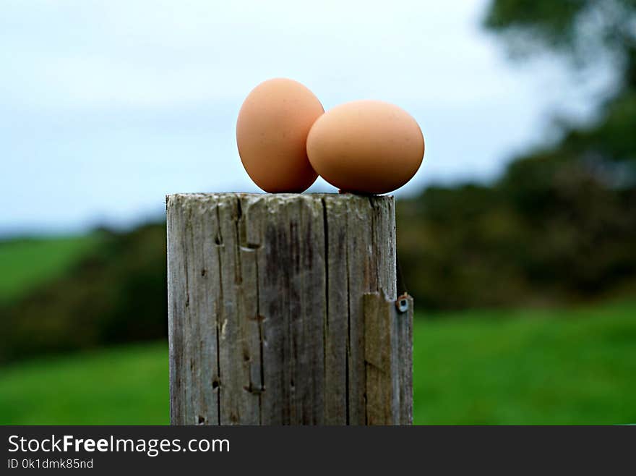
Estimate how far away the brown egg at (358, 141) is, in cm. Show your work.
Edge pixels: (306, 147), (424, 147)
True span ≈ 5.5 cm
Span in pixels = 424 − 306 = 118 px
Focal length ≈ 2030 px
Distance from the camera = focal length × true span ÷ span in pixels = 2030 × 5.5 ÷ 118 = 94.6 cm
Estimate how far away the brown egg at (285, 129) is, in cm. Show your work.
Edge pixels: (277, 77), (277, 193)
True span ≈ 5.5 cm
Span in pixels = 193 − 77 = 116 px
Distance from the camera = focal length × true span ÷ span in pixels = 2030 × 5.5 ÷ 116 = 96.2 cm
